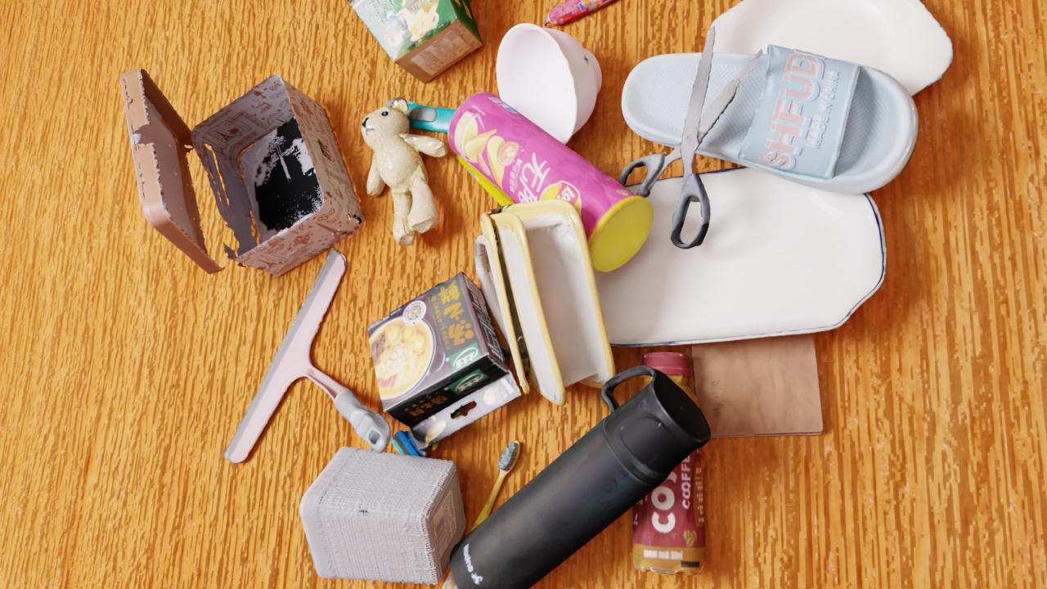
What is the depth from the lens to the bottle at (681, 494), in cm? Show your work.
Opposite edges: (669, 351), (667, 574)
True size parallel to the image plane ≈ 18.4 cm
Apparent size = √((669 − 667)² + (574 − 351)²) = 223 px
Focal length ≈ 750 px
Distance from the camera = focal length × true size ÷ apparent size = 750 × 18.4 ÷ 223 = 61.9 cm
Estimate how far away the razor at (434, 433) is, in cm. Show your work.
Opposite edges: (395, 451), (517, 389)
True size parallel to the image plane ≈ 12.9 cm
Apparent size = √((517 − 395)² + (451 − 389)²) = 137 px
Distance from the camera = focal length × true size ÷ apparent size = 750 × 12.9 ÷ 137 = 70.6 cm
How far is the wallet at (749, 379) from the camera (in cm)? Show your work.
Opposite edges: (694, 384), (819, 384)
True size parallel to the image plane ≈ 10.5 cm
Apparent size = 819 − 694 = 125 px
Distance from the camera = focal length × true size ÷ apparent size = 750 × 10.5 ÷ 125 = 63.0 cm
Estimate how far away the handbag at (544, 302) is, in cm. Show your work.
Opposite edges: (515, 204), (561, 405)
True size parallel to the image plane ≈ 18.0 cm
Apparent size = √((561 − 515)² + (405 − 204)²) = 206 px
Distance from the camera = focal length × true size ÷ apparent size = 750 × 18.0 ÷ 206 = 65.5 cm
